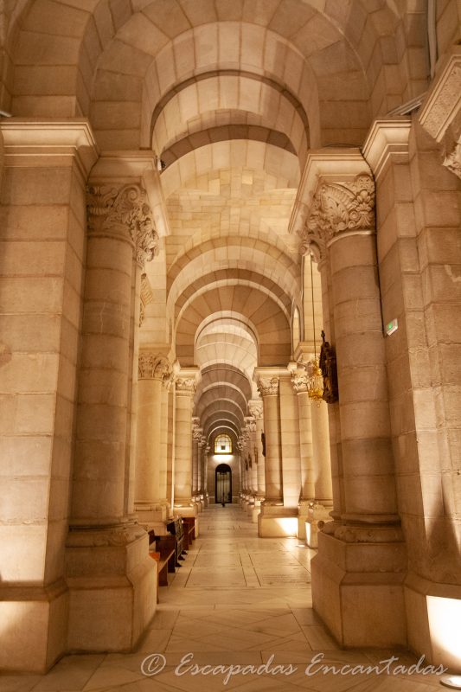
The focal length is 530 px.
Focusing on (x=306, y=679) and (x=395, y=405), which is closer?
(x=306, y=679)

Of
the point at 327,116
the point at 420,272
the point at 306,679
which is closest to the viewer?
the point at 306,679

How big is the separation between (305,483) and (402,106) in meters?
11.1

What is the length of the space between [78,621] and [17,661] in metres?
0.65

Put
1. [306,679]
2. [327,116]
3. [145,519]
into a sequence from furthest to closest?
1. [145,519]
2. [327,116]
3. [306,679]

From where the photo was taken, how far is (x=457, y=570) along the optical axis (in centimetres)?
435

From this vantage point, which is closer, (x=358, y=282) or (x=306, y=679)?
(x=306, y=679)

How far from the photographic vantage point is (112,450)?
5469mm

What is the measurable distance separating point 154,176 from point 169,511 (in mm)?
10135

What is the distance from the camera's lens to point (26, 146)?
5363 millimetres

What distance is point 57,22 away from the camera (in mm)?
5758

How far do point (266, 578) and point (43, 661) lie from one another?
514 cm

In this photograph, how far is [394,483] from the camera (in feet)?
17.5

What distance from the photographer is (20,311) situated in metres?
5.01

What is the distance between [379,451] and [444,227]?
2312 mm

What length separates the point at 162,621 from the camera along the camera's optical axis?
19.5ft

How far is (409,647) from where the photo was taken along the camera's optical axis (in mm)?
4777

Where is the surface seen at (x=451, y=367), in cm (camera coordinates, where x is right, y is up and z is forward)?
(197, -19, 471)

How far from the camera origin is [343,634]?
16.1ft

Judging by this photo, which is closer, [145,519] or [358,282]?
[358,282]

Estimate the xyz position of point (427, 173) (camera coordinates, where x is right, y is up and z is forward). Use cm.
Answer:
(194, 170, 521)

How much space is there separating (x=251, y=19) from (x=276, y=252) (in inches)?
298

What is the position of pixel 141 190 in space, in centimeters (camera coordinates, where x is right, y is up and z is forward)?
(-104, 181, 617)
